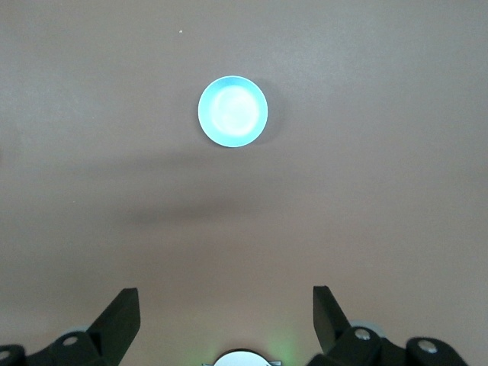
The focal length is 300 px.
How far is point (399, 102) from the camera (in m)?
0.537
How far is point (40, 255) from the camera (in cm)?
63.2
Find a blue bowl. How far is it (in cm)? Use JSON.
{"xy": [232, 110], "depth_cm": 54.2}
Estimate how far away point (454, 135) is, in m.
0.547
